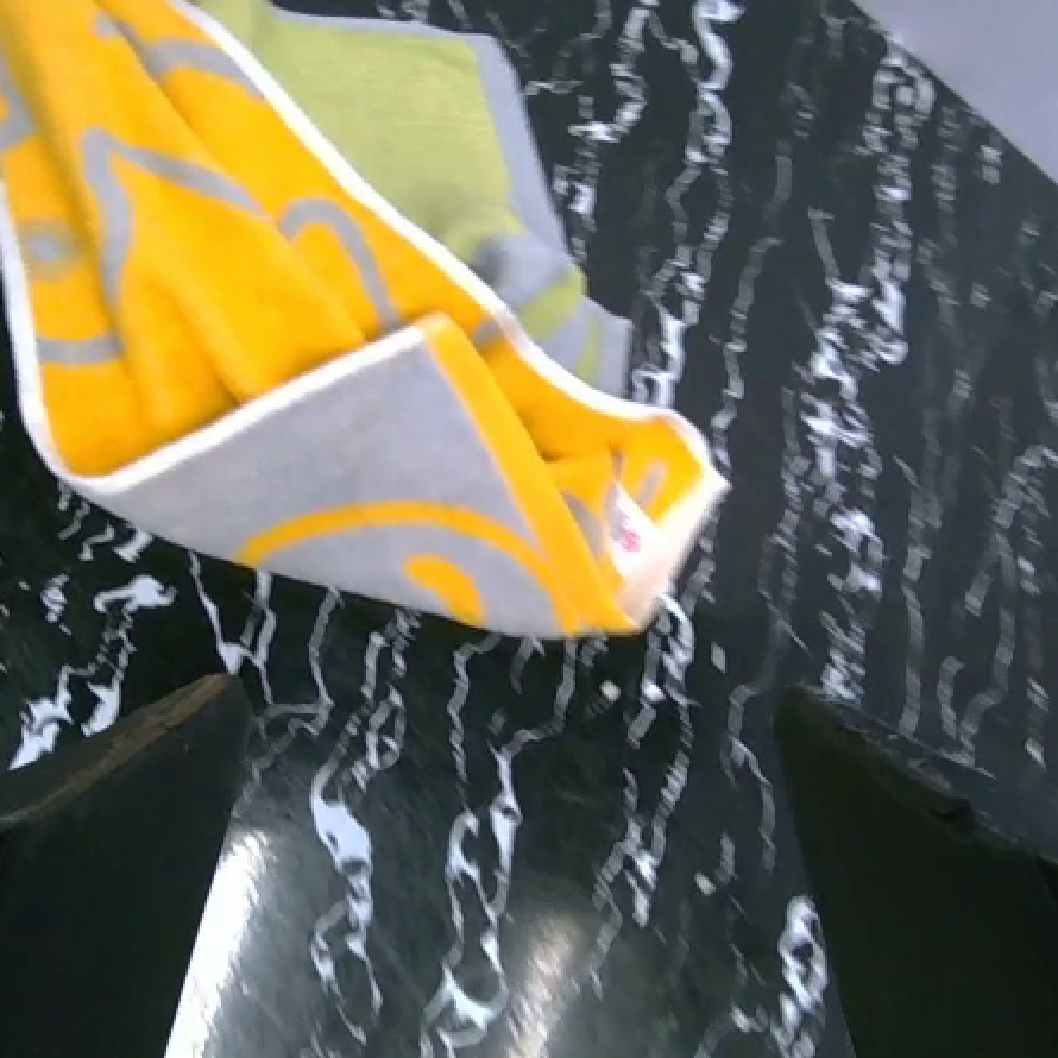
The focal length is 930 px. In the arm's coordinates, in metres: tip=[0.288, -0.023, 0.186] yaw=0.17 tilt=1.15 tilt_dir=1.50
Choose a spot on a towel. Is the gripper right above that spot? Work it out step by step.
Towel: at (262, 367)
Where the gripper would land: (252, 740)
Error right in the picture ≈ -0.015 m
Error up in the picture ≈ 0.111 m
Picture right, in the arm's axes = (cos(yaw), sin(yaw)) = (cos(0.17), sin(0.17)) = (0.986, 0.169)
Picture up, in the arm's axes = (-sin(yaw), cos(yaw)) = (-0.169, 0.986)
Move = error right × picture right + error up × picture up = -0.015 × (0.986, 0.169) + 0.111 × (-0.169, 0.986) = (-0.034, 0.107) m
Goal = tip + move = (0.288, -0.023) + (-0.034, 0.107) = (0.254, 0.084) m
Length of the move = √((-0.034)² + 0.107²) = 0.112 m
Lined up (within 0.02 m)? 0.112 ≥ 0.02, so no
